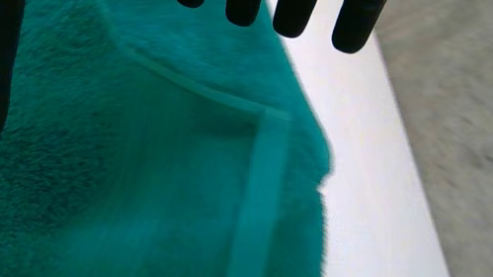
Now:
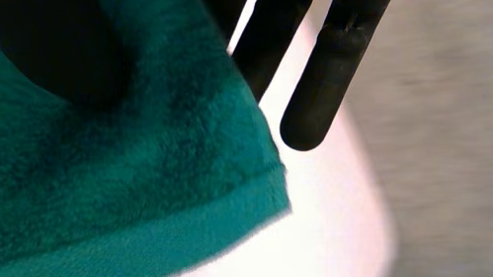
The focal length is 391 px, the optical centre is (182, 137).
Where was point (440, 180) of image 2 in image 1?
out of view
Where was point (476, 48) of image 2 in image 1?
out of view
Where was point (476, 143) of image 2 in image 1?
out of view
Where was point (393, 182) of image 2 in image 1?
out of view
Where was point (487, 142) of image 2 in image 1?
out of view
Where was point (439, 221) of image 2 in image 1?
out of view
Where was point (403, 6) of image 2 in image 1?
out of view
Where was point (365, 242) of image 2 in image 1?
out of view
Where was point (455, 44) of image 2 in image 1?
out of view
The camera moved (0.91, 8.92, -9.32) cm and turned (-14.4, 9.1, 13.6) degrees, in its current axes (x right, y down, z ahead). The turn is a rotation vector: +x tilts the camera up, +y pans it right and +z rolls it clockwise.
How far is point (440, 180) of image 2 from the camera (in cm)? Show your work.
Match in image 1: out of view, so can't triangulate
Depth ≈ 57.4 cm
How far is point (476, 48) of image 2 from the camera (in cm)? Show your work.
Match in image 1: out of view, so can't triangulate
Depth ≈ 50.7 cm
